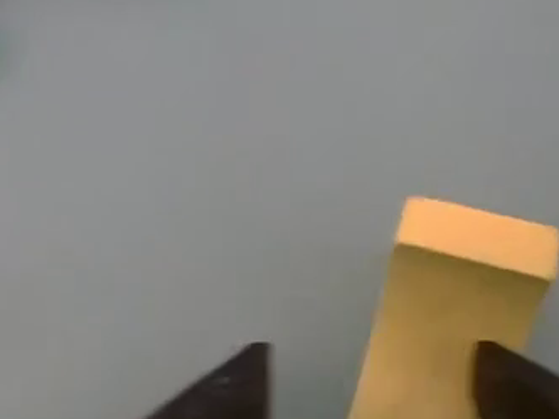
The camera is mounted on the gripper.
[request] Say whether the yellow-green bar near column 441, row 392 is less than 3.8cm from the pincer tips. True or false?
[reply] True
